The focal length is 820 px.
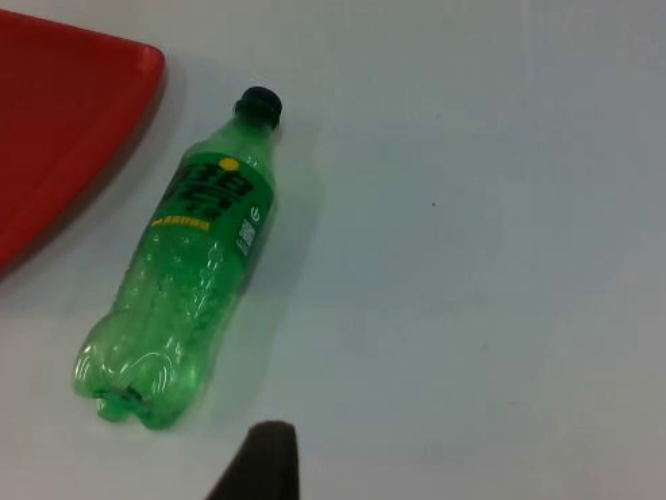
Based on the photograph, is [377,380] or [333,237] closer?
[377,380]

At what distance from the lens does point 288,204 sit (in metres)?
0.54

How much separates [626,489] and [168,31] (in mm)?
482

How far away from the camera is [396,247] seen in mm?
507

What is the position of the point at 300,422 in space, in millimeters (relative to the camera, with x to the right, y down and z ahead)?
(-17, 90, 431)

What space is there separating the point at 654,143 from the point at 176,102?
1.109 ft

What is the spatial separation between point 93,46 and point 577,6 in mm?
384

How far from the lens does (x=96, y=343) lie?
41.3cm

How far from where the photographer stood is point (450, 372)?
1.466 ft

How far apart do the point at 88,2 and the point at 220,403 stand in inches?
16.45

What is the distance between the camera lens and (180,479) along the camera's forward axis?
0.41 m

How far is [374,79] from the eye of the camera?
2.026 feet

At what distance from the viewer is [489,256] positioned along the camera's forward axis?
0.50 meters

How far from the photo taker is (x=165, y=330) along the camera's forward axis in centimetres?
41.5

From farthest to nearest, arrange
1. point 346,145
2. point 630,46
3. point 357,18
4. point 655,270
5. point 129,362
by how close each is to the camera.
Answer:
point 357,18 > point 630,46 > point 346,145 > point 655,270 > point 129,362

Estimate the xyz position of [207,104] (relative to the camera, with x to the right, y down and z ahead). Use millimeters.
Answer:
(-92, -107, 606)

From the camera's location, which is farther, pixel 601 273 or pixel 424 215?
pixel 424 215
